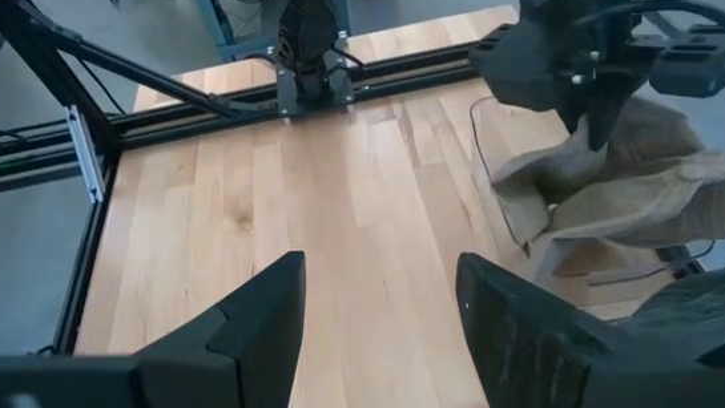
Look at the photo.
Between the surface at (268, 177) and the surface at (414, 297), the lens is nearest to the surface at (414, 297).
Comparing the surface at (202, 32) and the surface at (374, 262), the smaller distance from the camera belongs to the surface at (374, 262).
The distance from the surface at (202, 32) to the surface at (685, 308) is 2.692 metres.
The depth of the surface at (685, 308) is 0.320 metres.
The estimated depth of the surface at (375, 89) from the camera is 0.726 metres.
